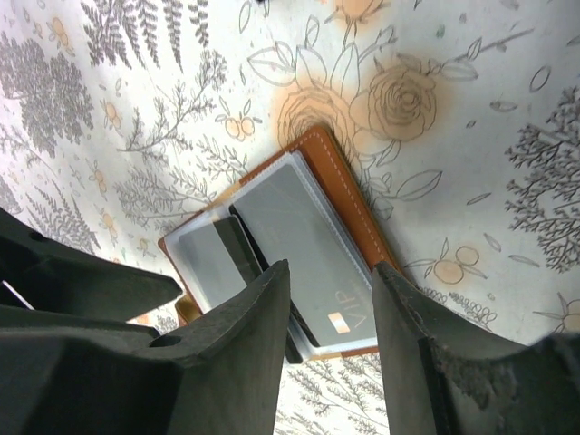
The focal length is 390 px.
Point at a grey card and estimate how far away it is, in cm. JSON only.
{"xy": [290, 228], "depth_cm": 18.1}
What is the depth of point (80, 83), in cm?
24.8
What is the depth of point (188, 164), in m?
0.22
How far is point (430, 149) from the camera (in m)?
0.14
